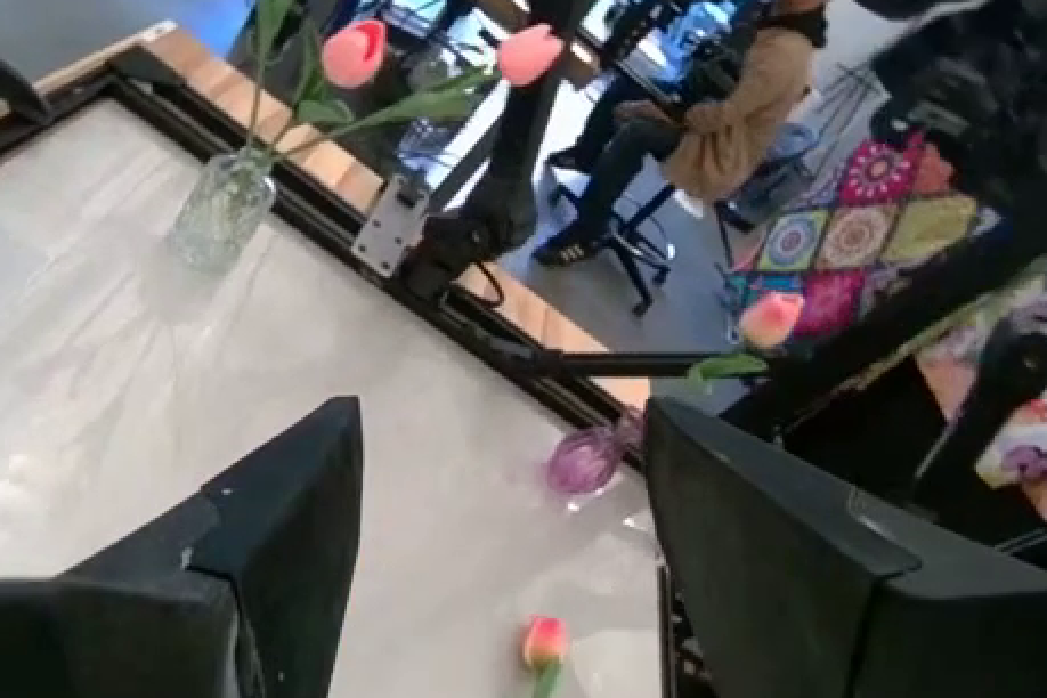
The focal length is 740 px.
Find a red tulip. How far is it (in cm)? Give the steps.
Location: (772, 318)
Edges: (748, 342), (794, 295)
Span in the image = √((794 - 748)² + (342 - 295)²) = 66 px
Actual span ≈ 4.6 cm
Distance = focal length × actual span / span in the image = 740 × 4.6 / 66 = 51.6 cm
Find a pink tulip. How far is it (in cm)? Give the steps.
Location: (354, 46)
Edges: (354, 23), (354, 87)
Span in the image = 87 - 23 = 64 px
Actual span ≈ 3.4 cm
Distance = focal length × actual span / span in the image = 740 × 3.4 / 64 = 39.3 cm
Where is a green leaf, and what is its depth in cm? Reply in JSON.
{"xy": [325, 112], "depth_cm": 46.9}
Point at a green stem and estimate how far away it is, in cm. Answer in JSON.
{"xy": [548, 676], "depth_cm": 56.4}
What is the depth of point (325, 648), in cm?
8.4
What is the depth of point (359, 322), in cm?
72.0
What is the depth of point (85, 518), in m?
0.456
